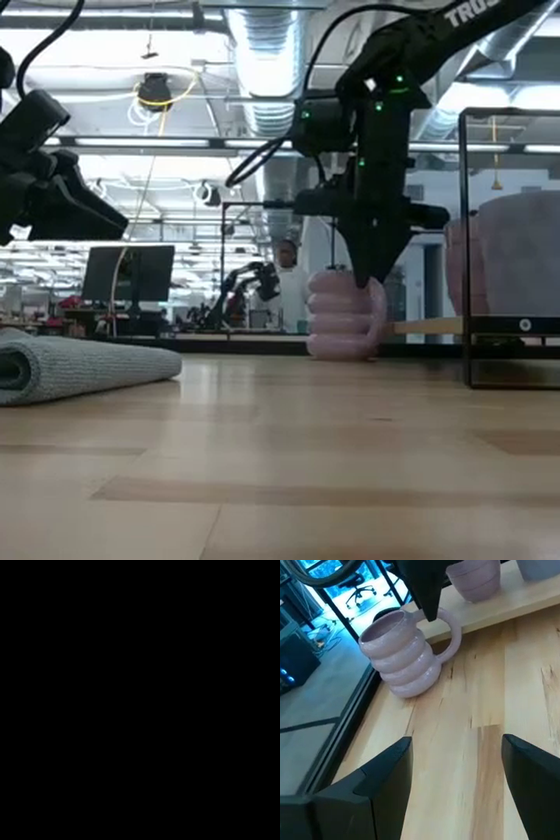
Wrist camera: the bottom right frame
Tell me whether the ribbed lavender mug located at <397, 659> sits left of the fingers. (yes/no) Yes
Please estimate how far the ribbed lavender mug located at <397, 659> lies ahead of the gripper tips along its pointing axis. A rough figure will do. 0.23 m
